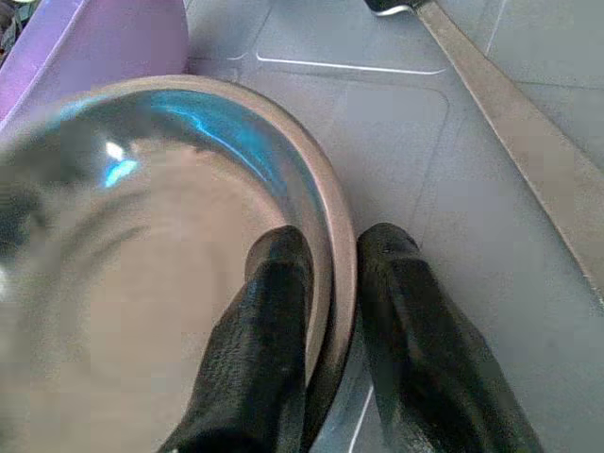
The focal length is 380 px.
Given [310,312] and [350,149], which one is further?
[350,149]

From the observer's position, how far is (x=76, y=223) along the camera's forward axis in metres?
0.152

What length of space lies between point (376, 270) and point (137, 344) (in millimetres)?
92

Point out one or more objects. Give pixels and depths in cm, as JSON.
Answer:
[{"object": "plate", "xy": [142, 284], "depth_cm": 13.7}]

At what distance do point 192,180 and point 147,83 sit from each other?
3.8cm

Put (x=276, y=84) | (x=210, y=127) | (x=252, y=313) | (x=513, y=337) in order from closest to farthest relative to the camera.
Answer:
(x=252, y=313) → (x=513, y=337) → (x=210, y=127) → (x=276, y=84)

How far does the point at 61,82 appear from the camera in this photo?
141 mm

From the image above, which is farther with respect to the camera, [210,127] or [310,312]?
[210,127]

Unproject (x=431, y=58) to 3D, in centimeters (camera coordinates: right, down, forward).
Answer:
(4.5, -5.8, 13.4)

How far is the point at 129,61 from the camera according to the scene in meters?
0.154

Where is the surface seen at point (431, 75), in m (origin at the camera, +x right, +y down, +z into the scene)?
(0.044, -0.050, 0.132)

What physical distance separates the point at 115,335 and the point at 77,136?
76 mm

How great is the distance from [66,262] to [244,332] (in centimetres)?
12.2

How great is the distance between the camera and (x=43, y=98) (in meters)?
0.142

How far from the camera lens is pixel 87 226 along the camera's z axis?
15.2 centimetres

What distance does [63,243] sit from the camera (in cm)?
15.1

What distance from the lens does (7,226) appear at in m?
0.142

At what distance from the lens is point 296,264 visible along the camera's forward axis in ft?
0.250
